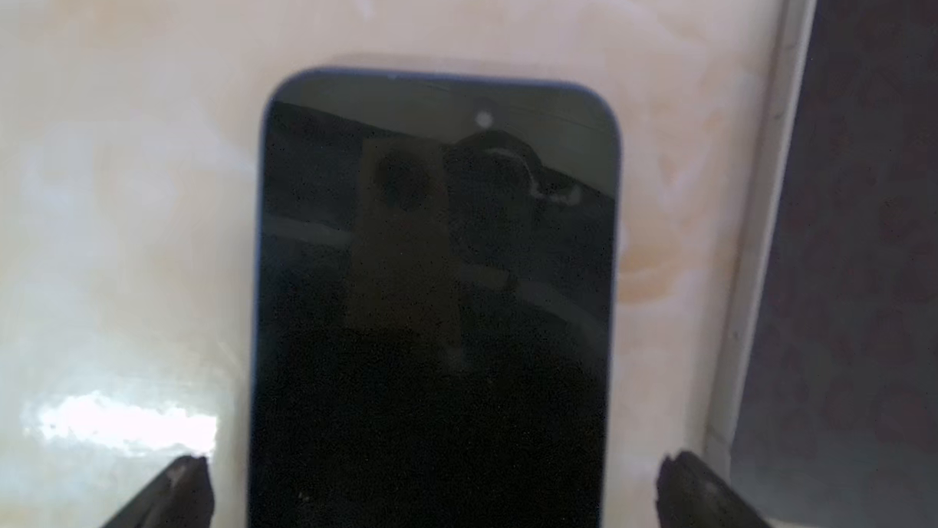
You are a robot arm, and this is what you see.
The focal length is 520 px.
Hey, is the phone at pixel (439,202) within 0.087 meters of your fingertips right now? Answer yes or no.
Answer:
Yes.
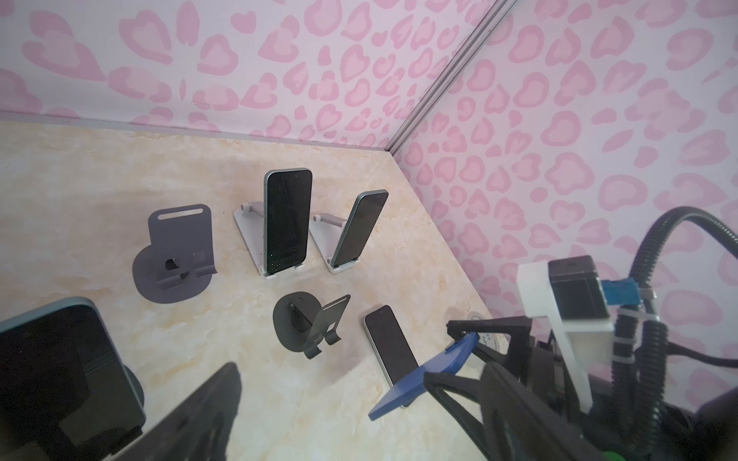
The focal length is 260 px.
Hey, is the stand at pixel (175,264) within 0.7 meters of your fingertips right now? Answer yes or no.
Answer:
Yes.
